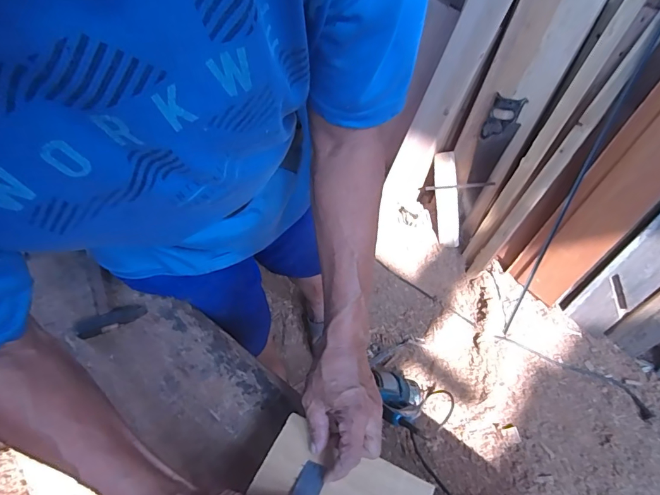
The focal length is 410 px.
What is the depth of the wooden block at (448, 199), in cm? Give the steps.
Edge pixels: (444, 151), (451, 247)
Physical span ≈ 34.5 cm
Apparent span = √((451 - 444)² + (247 - 151)²) = 96 px
Depth = focal length · physical span / apparent span = 410 · 34.5 / 96 = 147.3 cm
